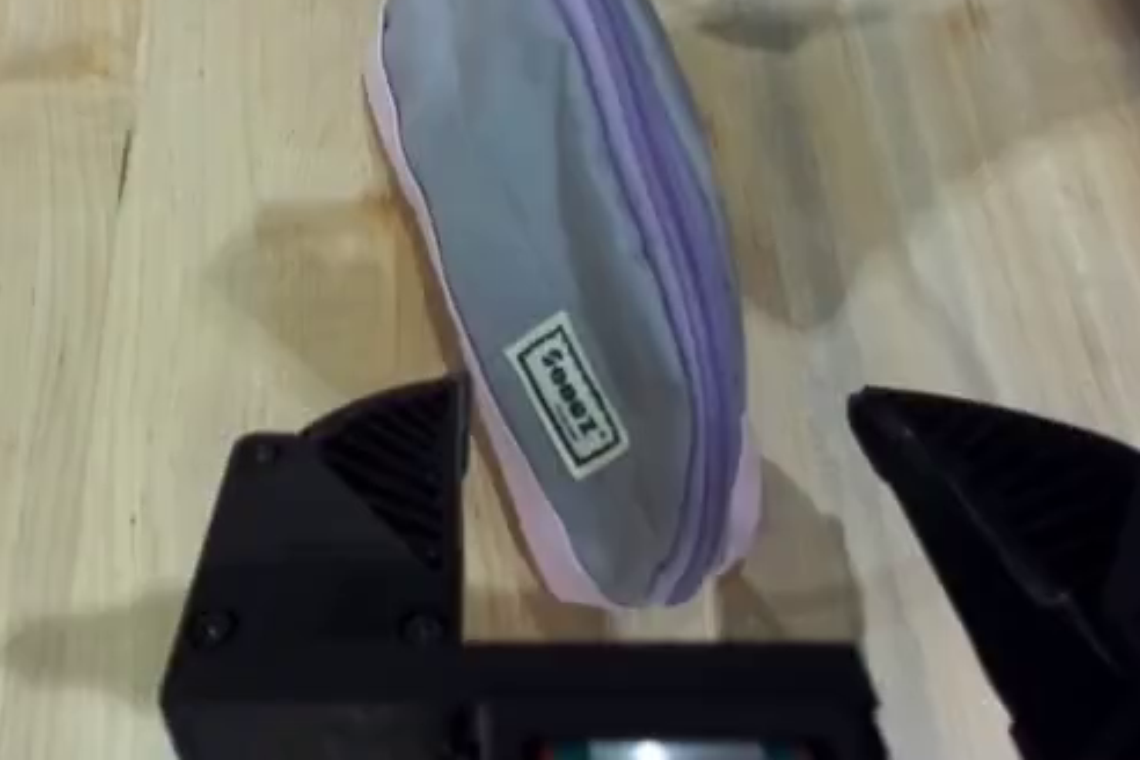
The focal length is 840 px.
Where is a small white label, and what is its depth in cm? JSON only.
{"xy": [589, 436], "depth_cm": 20.4}
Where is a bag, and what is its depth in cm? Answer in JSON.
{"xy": [538, 126], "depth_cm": 21.5}
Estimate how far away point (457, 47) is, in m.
0.241
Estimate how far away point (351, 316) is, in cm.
27.6
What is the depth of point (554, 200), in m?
0.210
